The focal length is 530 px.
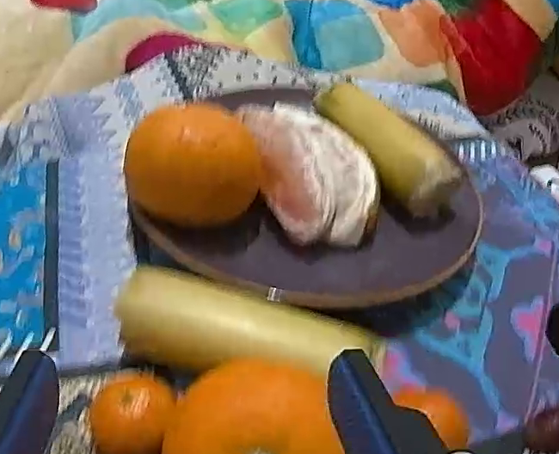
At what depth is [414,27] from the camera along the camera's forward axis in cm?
61.5

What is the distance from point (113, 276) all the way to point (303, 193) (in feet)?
0.329

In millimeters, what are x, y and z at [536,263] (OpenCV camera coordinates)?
(151, 21, 284)

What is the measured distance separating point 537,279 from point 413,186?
9.3cm

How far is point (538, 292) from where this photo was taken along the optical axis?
0.268 m

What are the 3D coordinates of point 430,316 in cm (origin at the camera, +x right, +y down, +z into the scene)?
(7.4, 4.3, 24.8)

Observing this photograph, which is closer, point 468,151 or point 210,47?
point 468,151

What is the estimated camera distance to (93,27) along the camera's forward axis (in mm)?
470

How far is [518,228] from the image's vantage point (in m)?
0.305

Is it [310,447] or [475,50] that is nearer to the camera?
[310,447]

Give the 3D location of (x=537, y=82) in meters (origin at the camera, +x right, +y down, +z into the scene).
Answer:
(0.388, -0.207, 0.696)

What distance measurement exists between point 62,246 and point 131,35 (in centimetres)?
27.7

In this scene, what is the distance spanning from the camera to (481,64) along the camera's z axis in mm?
618

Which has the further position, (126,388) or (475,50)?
(475,50)

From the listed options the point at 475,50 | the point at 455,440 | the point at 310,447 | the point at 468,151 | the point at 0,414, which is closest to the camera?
the point at 0,414

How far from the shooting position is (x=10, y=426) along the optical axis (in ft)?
0.264

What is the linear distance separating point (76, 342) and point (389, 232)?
167 mm

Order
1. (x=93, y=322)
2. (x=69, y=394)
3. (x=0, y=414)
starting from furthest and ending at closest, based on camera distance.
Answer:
(x=93, y=322) > (x=69, y=394) > (x=0, y=414)

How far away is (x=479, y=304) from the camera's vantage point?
258mm

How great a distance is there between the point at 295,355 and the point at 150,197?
10.0 centimetres

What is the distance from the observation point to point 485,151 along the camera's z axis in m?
0.359

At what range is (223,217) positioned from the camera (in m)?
0.247

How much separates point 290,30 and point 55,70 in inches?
10.38
